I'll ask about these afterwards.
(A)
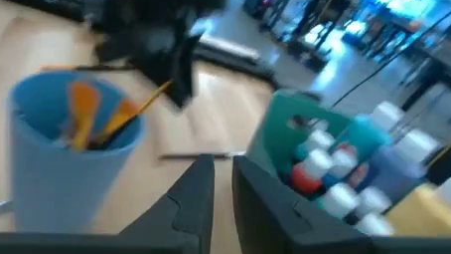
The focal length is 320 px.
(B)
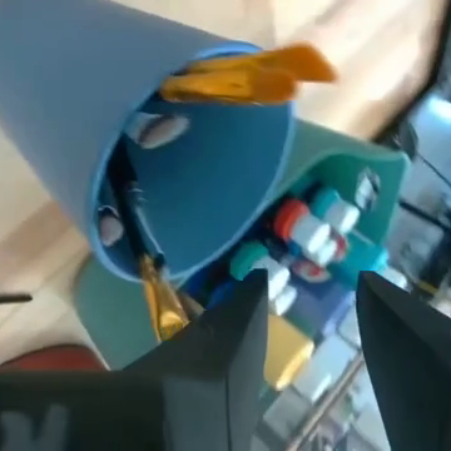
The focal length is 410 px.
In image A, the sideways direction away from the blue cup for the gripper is right.
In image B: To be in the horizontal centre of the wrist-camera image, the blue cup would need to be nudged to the right.
